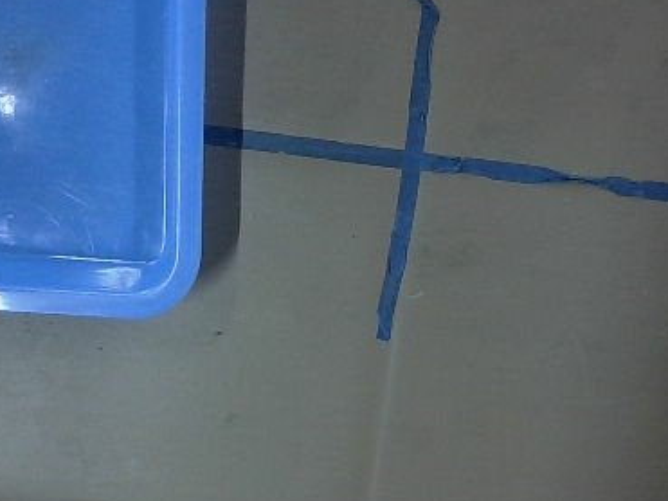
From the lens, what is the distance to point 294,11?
43.4 cm

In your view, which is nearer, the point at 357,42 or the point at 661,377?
the point at 357,42

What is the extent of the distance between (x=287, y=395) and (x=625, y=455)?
0.20 metres

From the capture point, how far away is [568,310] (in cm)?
46.1

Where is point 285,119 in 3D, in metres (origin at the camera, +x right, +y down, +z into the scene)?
(-0.026, -0.069, 0.445)

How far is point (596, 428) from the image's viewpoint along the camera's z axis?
47.5 cm

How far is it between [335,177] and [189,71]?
0.09 m

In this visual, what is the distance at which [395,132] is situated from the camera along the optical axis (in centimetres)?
44.4

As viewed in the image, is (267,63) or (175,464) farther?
(175,464)

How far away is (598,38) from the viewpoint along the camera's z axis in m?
0.43

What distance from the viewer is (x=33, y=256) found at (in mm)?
467

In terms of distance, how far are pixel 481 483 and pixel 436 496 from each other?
27mm

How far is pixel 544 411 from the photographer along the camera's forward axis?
0.47 metres

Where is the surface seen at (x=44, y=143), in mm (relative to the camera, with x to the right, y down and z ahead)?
(-154, -57, 454)

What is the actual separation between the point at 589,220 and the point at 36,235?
0.30 meters

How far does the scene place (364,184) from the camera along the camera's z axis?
45.1 centimetres

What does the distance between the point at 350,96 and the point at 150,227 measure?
0.13m

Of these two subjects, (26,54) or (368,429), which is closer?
(26,54)

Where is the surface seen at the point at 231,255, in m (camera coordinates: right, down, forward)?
(-0.056, 0.003, 0.462)

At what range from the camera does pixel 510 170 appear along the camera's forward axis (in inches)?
17.56

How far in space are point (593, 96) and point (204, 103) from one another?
0.670 feet
